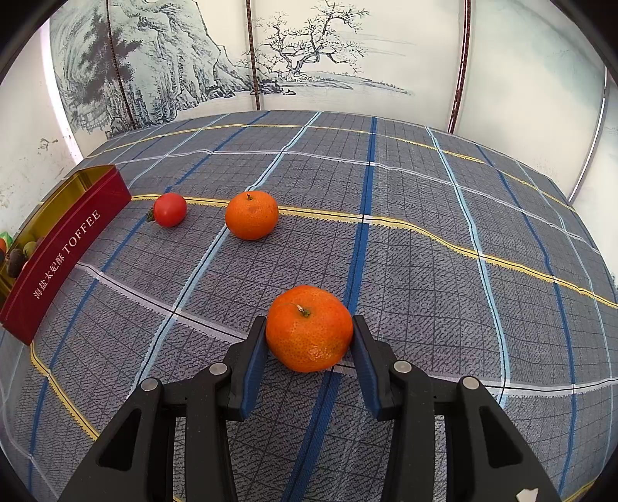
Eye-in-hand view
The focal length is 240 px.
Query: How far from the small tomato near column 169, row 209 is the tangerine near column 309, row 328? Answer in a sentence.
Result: The distance of the tangerine near column 309, row 328 from the small tomato near column 169, row 209 is about 6.2 in.
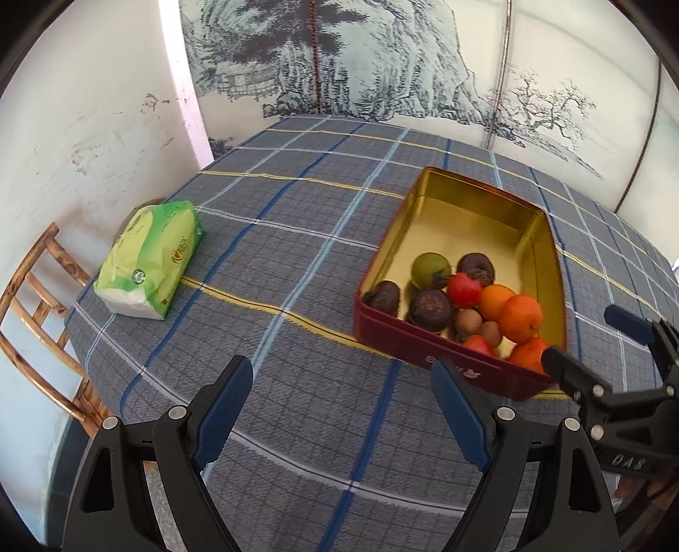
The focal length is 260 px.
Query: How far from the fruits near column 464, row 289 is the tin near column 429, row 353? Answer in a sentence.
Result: The distance of the tin near column 429, row 353 from the fruits near column 464, row 289 is about 2.6 in.
